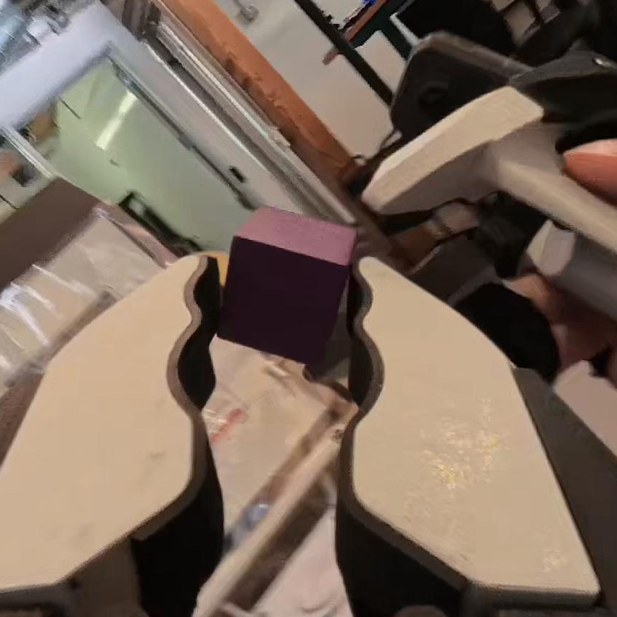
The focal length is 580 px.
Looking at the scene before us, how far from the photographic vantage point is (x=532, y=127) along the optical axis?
0.481 ft

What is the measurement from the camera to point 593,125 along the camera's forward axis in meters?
0.158

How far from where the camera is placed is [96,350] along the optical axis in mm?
96

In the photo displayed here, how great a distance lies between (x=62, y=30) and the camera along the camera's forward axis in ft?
12.677

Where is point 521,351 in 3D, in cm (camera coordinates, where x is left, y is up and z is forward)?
(-7.1, -1.4, 20.0)

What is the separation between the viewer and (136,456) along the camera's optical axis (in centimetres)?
7.7

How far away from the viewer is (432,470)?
0.077m

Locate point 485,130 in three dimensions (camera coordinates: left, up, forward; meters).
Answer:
(-0.041, 0.042, 0.139)

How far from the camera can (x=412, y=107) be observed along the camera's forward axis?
263 mm

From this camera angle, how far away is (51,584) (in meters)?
0.062

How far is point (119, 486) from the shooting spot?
0.073 metres
